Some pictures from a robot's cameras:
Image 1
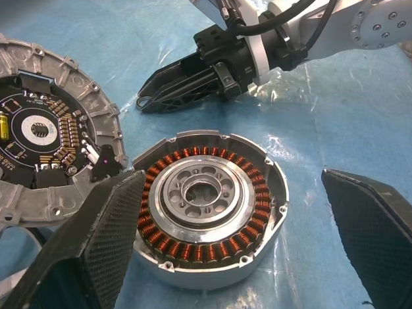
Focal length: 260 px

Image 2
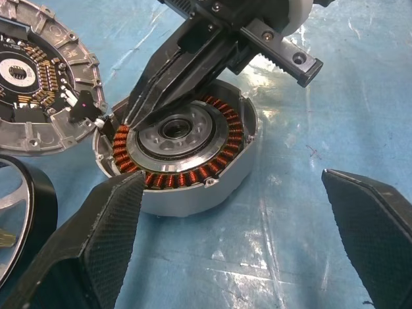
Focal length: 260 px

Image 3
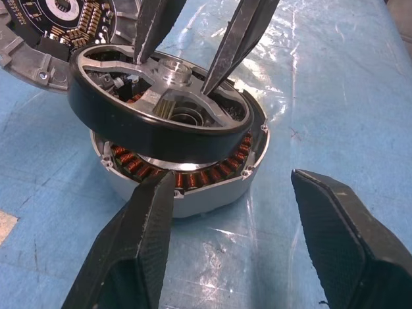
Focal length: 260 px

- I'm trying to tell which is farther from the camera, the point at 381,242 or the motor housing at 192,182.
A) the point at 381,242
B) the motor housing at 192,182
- B
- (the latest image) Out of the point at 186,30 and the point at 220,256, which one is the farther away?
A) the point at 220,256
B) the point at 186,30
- B
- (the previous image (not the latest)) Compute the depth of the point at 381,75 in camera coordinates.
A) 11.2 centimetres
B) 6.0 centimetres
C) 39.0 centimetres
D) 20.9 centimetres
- D
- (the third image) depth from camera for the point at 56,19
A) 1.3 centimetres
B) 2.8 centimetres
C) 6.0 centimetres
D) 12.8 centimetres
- D
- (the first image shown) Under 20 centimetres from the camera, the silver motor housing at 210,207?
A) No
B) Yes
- B
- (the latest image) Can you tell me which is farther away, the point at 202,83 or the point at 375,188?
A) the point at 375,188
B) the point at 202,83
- A
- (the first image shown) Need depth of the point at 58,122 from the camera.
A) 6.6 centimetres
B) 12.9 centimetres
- B
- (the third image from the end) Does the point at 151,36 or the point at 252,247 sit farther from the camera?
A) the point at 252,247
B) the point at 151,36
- B
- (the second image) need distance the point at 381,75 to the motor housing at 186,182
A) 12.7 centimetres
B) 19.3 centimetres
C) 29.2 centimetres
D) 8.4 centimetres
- B
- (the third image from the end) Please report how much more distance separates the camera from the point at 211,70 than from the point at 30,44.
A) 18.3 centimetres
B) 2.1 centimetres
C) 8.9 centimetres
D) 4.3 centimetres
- C
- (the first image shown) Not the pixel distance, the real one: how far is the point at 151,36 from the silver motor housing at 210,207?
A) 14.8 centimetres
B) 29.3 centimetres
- B
